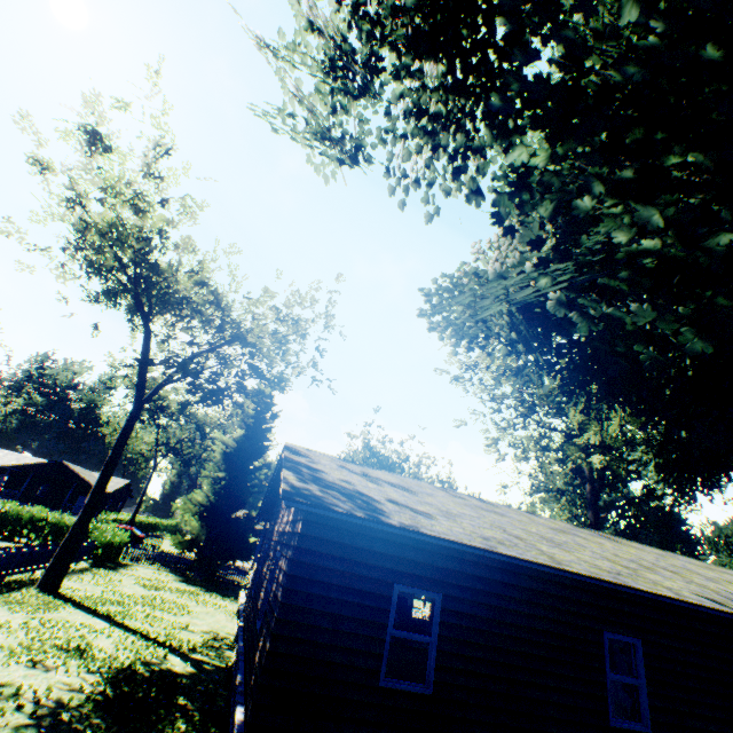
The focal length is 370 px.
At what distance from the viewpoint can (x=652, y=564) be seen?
10.9 metres

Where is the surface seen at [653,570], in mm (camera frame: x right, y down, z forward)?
(7620, 5430, 9734)

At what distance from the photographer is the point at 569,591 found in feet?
26.9

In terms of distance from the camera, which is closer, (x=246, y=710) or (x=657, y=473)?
(x=246, y=710)

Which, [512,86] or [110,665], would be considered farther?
[110,665]

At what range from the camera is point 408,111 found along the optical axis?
30.4ft

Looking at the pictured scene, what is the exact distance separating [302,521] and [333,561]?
0.95m

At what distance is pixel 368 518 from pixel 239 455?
2668 centimetres

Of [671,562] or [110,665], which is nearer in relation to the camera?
[110,665]

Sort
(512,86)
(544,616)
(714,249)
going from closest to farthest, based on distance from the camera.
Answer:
1. (714,249)
2. (512,86)
3. (544,616)

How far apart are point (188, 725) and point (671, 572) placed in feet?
42.3

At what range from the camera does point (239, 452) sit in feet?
97.3

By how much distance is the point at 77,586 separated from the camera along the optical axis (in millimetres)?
16719

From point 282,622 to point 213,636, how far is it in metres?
10.8

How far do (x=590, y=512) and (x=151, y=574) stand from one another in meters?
29.2

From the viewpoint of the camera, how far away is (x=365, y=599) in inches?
274

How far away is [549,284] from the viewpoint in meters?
5.94

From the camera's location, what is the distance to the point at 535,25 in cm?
456

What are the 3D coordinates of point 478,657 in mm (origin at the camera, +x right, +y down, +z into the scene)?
(2173, 5673, 7133)

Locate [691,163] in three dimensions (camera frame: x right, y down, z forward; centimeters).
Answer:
(368, -230, 415)

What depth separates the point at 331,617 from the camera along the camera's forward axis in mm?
6668

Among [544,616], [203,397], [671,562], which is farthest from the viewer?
[203,397]

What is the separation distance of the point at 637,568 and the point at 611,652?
3.35 meters
